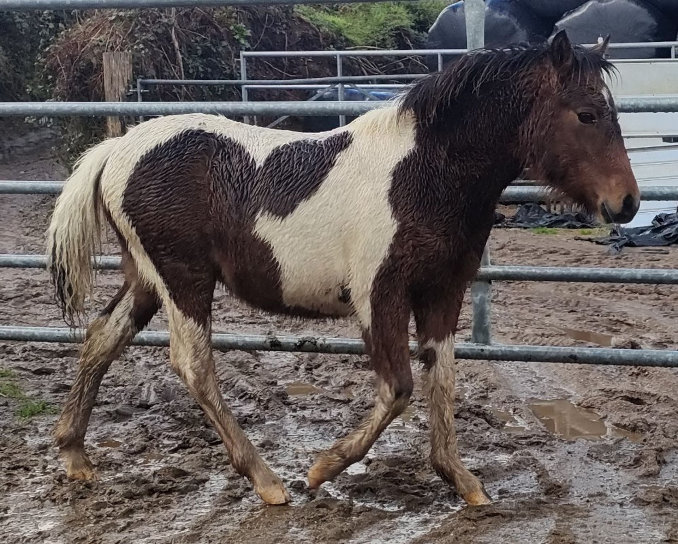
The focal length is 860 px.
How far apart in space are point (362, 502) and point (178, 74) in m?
9.53

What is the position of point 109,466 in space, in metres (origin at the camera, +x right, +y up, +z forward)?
(-0.93, -0.79, 3.48)

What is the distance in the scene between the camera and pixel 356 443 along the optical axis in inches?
122

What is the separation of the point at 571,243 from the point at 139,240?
6050mm

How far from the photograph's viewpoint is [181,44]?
1179cm

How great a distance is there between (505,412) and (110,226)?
202cm

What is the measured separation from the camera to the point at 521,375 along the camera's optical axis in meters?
4.66

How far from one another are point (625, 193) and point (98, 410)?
8.66ft

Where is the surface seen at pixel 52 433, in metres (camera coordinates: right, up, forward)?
(-1.25, -0.71, 3.77)

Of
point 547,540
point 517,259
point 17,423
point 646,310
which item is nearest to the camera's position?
point 547,540

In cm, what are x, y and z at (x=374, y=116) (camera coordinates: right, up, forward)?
(13, 58, 321)

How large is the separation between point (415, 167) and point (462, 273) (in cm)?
43

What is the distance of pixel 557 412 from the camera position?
411 cm

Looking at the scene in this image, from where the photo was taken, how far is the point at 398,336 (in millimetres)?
3049

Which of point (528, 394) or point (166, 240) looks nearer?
point (166, 240)

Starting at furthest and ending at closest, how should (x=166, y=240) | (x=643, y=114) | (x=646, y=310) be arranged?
(x=643, y=114) → (x=646, y=310) → (x=166, y=240)

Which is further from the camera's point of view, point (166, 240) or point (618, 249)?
point (618, 249)

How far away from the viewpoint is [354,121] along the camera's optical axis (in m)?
3.30

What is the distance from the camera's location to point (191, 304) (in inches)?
129

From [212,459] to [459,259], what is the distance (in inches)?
52.0

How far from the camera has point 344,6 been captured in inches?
618

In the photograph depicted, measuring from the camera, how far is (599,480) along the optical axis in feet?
10.8

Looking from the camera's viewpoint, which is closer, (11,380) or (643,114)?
(11,380)
